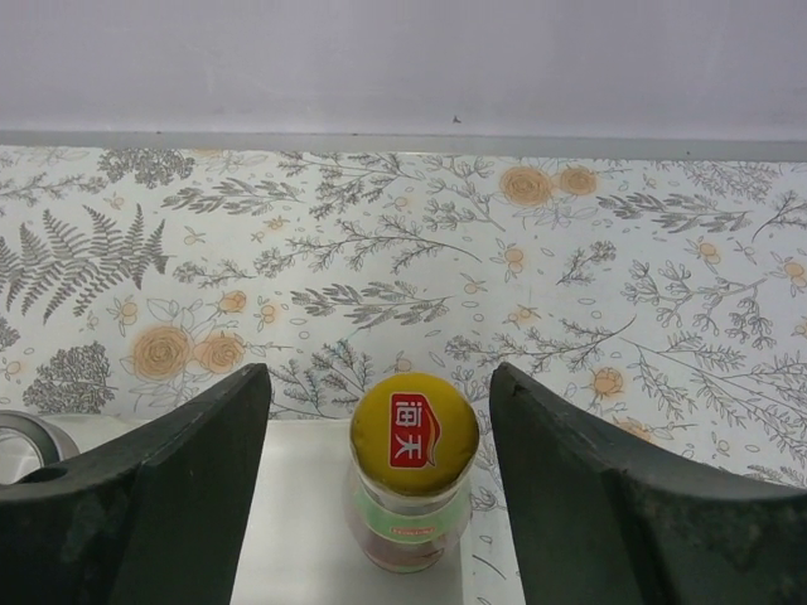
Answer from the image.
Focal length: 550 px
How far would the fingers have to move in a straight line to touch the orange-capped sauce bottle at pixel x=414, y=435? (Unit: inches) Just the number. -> 0.9
